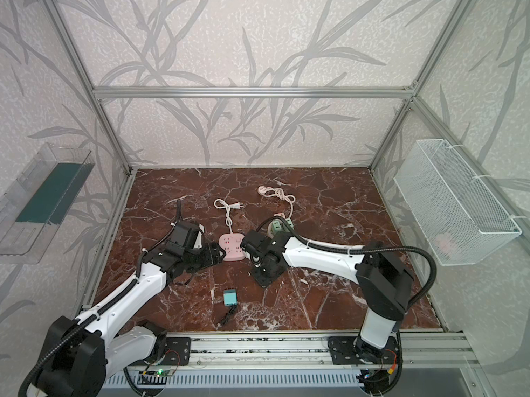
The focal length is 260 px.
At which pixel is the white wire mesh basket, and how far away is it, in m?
(468, 230), 0.626 m
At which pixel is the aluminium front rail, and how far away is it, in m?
(425, 350), 0.769 m
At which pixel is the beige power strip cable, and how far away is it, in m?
(266, 191), 1.126 m
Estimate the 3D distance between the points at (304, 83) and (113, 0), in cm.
67.1
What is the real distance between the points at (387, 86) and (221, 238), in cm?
84.9
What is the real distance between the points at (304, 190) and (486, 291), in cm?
65.7
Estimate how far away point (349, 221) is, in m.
1.055
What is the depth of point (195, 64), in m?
0.912
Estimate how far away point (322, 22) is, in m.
0.816
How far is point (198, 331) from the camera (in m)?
0.793
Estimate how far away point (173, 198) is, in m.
1.123
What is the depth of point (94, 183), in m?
1.023
